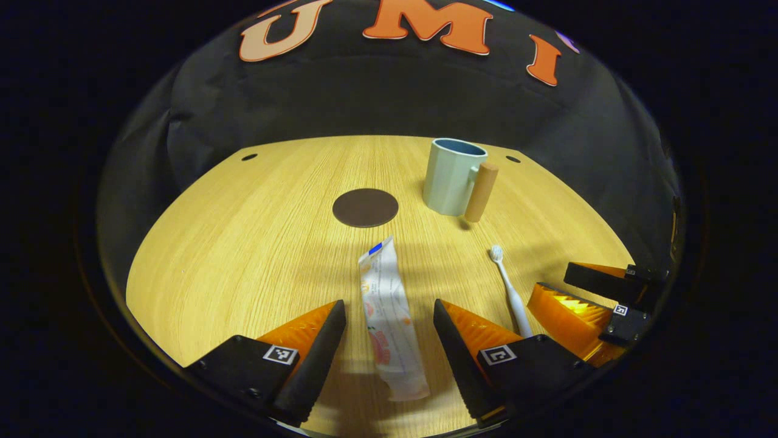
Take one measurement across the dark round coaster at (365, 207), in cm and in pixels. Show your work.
Real size: about 9.5 cm
Edge pixels: (332, 208), (398, 208)
Apparent size = 398 - 332 = 66 px
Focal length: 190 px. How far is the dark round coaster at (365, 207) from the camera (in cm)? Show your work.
Depth = focal length * real size / apparent size = 190 * 9.5 / 66 = 27.3 cm
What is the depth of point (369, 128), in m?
0.465
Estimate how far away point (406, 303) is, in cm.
16.1
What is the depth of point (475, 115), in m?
0.438
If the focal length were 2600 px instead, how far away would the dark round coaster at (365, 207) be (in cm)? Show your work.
Depth = focal length * real size / apparent size = 2600 * 9.5 / 66 = 374.2 cm
